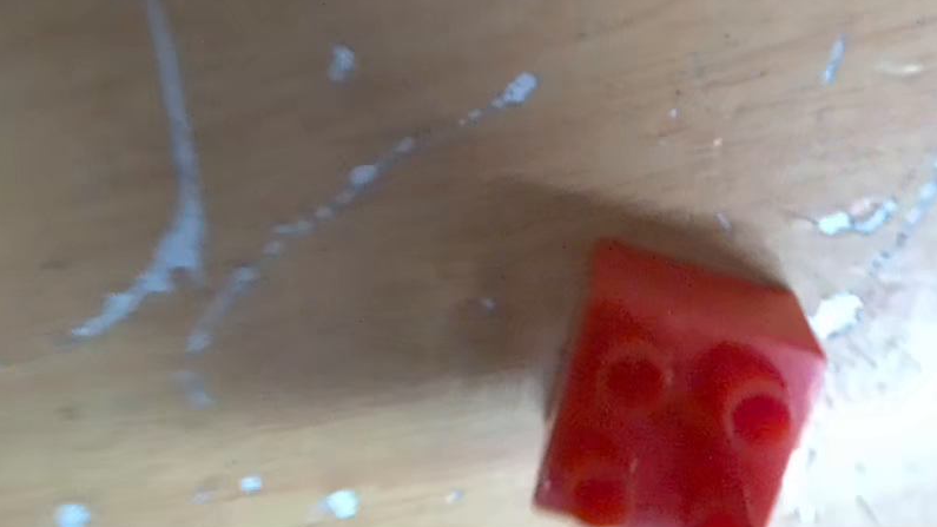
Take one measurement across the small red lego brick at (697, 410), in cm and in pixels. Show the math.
Real size ≈ 3.2 cm
Opposite edges: (560, 371), (799, 440)
Size in pixels = √((799 − 560)² + (440 − 371)²) = 249 px
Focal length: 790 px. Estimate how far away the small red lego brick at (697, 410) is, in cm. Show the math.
Depth = focal length × real size ÷ size in pixels = 790 × 3.2 ÷ 249 = 10.2 cm
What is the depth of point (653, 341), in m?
0.100
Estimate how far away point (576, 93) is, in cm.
11.3
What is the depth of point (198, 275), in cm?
12.1
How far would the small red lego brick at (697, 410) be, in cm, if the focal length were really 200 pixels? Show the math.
Depth = focal length × real size ÷ size in pixels = 200 × 3.2 ÷ 249 = 2.6 cm
